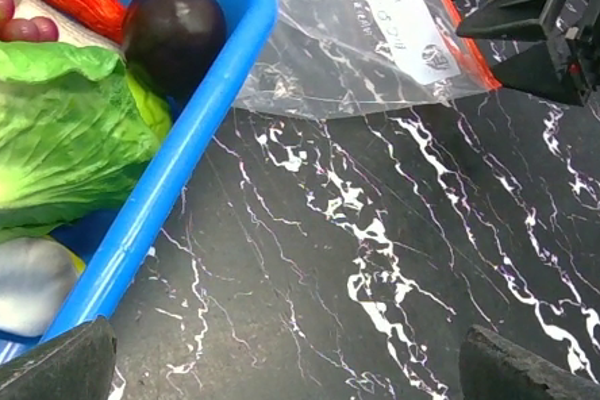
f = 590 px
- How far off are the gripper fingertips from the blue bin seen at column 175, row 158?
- 14.6 centimetres.
